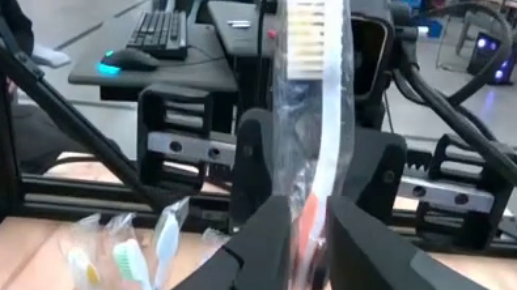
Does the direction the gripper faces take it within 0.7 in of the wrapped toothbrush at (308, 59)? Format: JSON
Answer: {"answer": false}
